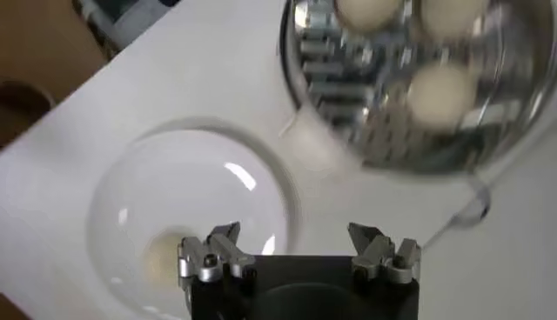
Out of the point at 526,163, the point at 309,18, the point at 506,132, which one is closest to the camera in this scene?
the point at 506,132

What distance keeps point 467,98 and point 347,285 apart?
28.1 cm

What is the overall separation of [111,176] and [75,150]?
0.222 feet

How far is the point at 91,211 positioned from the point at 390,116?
1.534 ft

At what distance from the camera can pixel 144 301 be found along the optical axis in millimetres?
473

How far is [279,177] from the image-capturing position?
485 millimetres

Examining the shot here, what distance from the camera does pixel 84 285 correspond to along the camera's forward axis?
45.9 centimetres

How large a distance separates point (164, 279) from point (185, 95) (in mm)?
306

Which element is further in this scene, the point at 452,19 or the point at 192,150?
the point at 192,150

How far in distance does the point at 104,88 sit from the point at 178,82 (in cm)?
11.5

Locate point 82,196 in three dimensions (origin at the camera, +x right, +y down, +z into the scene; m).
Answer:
(-0.317, 0.057, 0.449)

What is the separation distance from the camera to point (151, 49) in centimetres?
44.7

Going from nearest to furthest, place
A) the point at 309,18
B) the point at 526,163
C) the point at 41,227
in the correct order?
1. the point at 309,18
2. the point at 41,227
3. the point at 526,163

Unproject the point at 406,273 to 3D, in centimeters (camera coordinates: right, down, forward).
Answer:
(6.3, 5.7, 14.4)

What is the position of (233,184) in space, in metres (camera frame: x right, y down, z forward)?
(-0.080, 0.039, 0.475)

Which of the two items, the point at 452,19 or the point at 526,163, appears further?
the point at 526,163

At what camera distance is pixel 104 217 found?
0.454 m

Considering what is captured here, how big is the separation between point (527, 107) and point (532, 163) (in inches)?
13.53

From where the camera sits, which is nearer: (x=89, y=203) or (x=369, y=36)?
(x=369, y=36)

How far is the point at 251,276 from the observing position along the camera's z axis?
0.484 ft

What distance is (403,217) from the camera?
0.522 metres

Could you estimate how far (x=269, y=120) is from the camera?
476 millimetres

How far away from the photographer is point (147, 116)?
0.453 m
